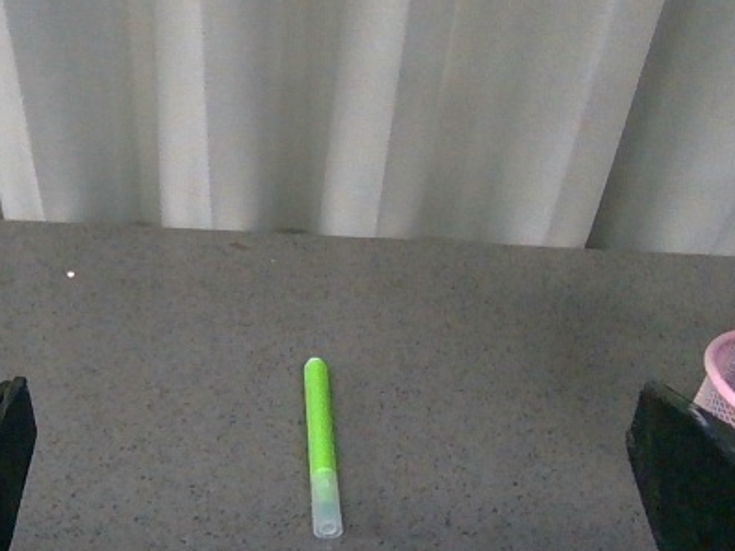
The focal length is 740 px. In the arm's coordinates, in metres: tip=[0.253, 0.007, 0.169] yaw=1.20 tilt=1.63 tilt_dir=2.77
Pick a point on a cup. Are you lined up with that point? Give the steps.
Cup: at (728, 371)
Where the gripper would land if it went straight down: below the picture
Error right in the picture ≈ 0.247 m
Error up in the picture ≈ 0.241 m
Picture right, in the arm's axes = (cos(yaw), sin(yaw)) = (cos(1.20), sin(1.20)) = (0.362, 0.932)
Picture up, in the arm's axes = (-sin(yaw), cos(yaw)) = (-0.932, 0.362)
Move = error right × picture right + error up × picture up = 0.247 × (0.362, 0.932) + 0.241 × (-0.932, 0.362) = (-0.135, 0.317) m
Target = tip + move = (0.253, 0.007) + (-0.135, 0.317) = (0.118, 0.324) m
Length of the move = √((-0.135)² + 0.317²) = 0.345 m
Lined up (within 0.02 m)? 0.345 ≥ 0.02, so no
